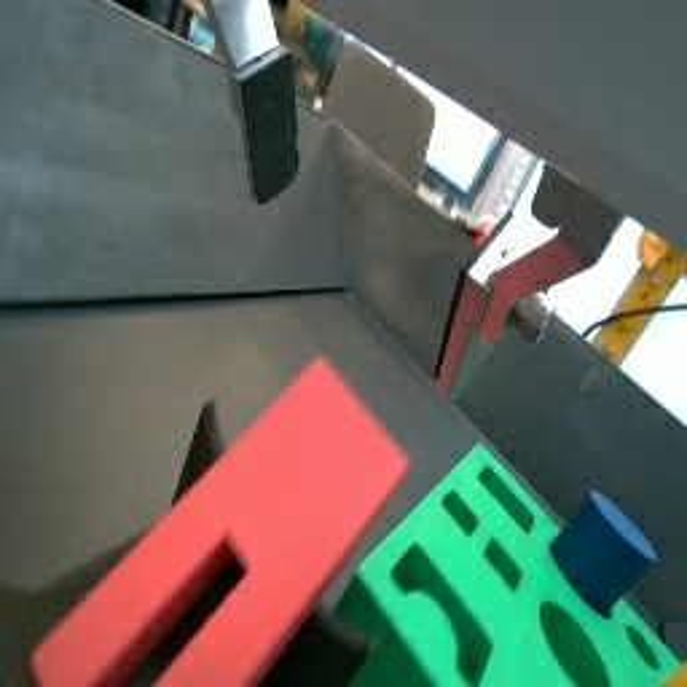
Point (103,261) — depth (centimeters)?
Looks like 34.6 centimeters.
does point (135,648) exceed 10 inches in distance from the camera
nope
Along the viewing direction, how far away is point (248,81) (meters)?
Somewhere near 0.136 meters.
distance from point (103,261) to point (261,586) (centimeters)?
About 27.1 centimeters.
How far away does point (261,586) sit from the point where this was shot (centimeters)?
Looks like 16.9 centimeters.
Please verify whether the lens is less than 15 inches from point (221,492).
yep
